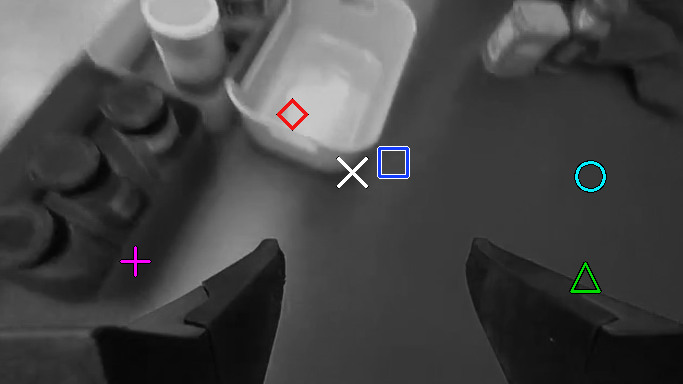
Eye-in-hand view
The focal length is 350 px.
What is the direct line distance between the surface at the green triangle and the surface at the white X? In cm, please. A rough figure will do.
29
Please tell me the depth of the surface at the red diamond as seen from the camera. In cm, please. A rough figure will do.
41
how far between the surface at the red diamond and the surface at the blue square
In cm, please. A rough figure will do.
13
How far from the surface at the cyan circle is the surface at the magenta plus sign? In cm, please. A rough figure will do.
53
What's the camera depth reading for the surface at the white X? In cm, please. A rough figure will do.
39
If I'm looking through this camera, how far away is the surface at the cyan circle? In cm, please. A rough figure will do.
46
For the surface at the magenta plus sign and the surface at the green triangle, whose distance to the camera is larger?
surface at the green triangle
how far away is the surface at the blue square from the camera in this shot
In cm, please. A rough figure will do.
41
